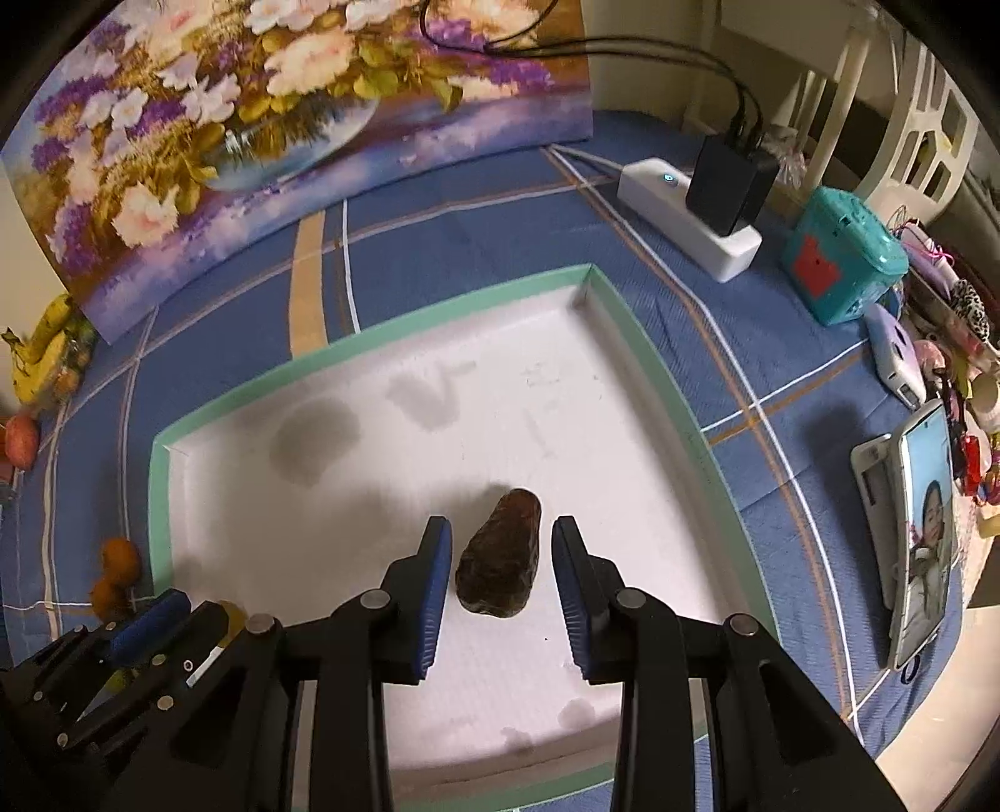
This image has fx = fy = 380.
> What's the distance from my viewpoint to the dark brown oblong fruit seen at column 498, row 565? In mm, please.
About 132 millimeters from the camera.
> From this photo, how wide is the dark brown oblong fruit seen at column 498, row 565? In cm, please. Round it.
My estimate is 3 centimeters.
